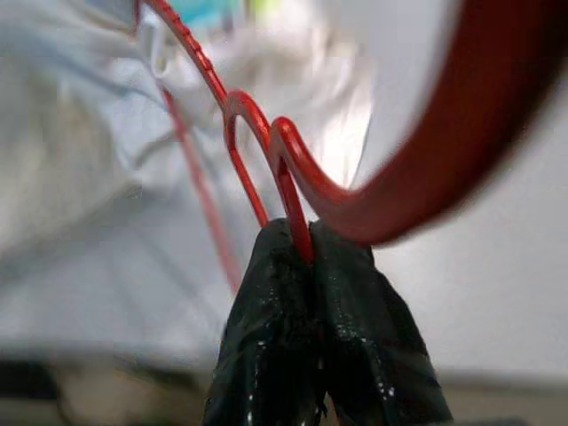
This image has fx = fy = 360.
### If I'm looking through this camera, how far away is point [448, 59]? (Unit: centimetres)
Around 6.1 cm.

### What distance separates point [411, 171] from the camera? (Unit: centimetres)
Around 6.7 cm.

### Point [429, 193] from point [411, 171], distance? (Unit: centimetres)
Around 0.5 cm.

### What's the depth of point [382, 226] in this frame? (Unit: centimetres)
Around 7.0 cm.

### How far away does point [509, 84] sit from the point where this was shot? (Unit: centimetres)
Around 5.7 cm.

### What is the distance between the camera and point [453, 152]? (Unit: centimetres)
Around 6.2 cm.

